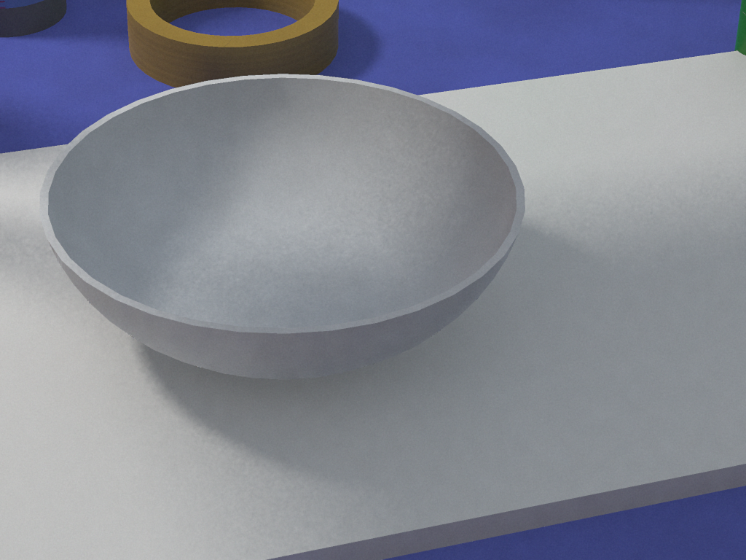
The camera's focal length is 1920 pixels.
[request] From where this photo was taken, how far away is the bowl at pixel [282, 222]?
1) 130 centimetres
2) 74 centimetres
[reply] 2
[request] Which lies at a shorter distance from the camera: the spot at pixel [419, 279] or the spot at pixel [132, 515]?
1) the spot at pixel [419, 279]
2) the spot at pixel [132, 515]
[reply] 2
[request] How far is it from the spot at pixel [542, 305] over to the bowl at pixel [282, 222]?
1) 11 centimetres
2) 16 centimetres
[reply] 1
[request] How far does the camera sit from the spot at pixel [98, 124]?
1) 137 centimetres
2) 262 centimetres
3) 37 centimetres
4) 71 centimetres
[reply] 4
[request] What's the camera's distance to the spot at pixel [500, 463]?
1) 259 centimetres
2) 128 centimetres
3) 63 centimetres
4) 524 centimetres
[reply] 3
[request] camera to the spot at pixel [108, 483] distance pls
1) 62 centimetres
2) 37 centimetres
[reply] 1
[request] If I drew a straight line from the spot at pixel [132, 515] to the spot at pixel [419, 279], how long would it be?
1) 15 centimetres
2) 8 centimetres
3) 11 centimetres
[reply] 1
